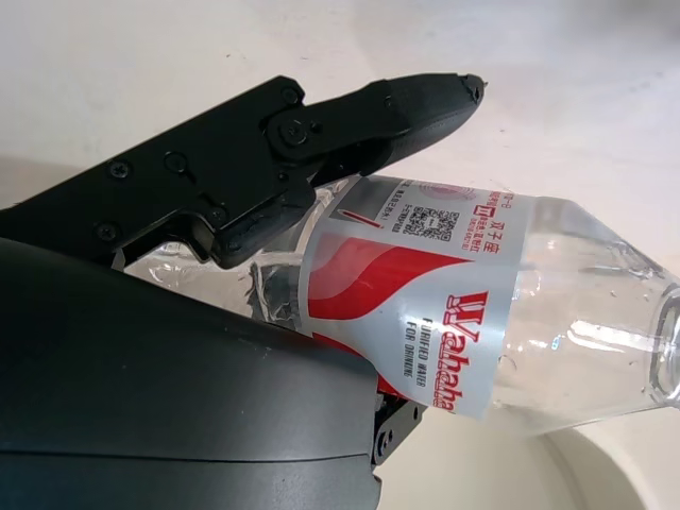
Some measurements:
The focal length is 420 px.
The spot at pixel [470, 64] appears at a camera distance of 9 inches.
